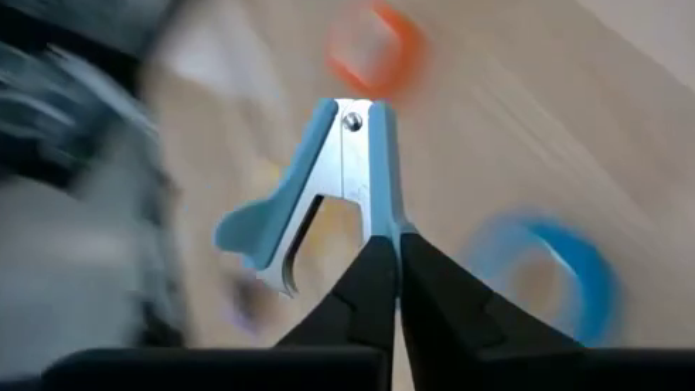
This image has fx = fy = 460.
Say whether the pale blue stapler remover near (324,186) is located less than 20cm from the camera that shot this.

Yep

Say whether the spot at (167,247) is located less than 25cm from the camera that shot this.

Nope

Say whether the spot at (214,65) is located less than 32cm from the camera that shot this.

Nope

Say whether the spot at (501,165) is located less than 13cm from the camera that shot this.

Nope

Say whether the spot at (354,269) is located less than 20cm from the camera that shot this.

Yep

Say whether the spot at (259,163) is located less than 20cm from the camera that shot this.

Nope

